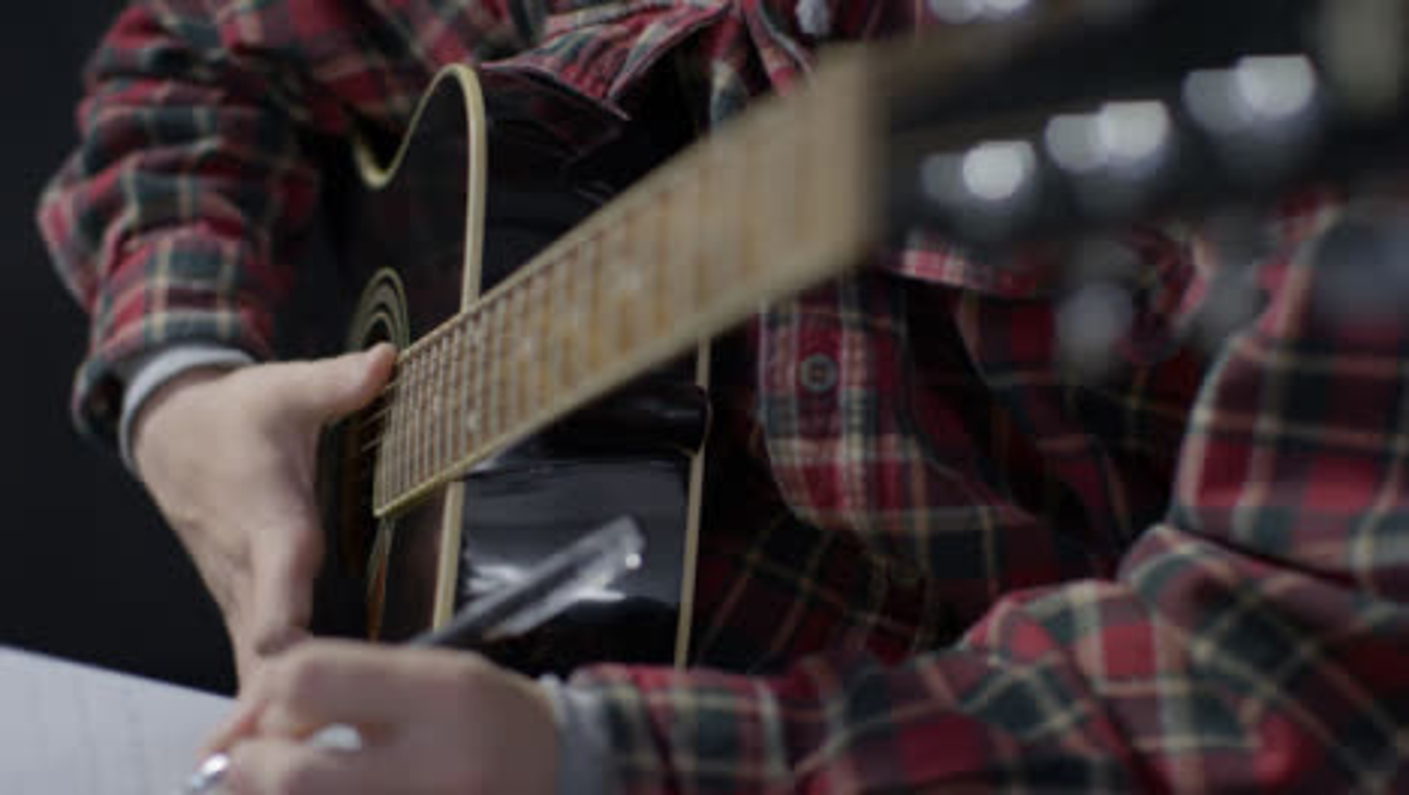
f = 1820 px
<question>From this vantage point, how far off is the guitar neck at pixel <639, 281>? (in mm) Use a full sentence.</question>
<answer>The guitar neck at pixel <639, 281> is at a depth of 573 millimeters.</answer>
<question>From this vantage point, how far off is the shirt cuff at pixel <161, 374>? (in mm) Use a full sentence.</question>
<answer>The shirt cuff at pixel <161, 374> is at a depth of 951 millimeters.</answer>
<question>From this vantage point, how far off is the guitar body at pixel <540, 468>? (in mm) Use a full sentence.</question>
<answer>The guitar body at pixel <540, 468> is at a depth of 793 millimeters.</answer>
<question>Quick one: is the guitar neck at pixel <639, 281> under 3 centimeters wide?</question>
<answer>No.</answer>
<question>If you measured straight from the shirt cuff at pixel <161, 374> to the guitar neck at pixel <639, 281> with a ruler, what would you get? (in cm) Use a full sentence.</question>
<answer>Between the shirt cuff at pixel <161, 374> and the guitar neck at pixel <639, 281>, the distance is 46.2 centimeters.</answer>
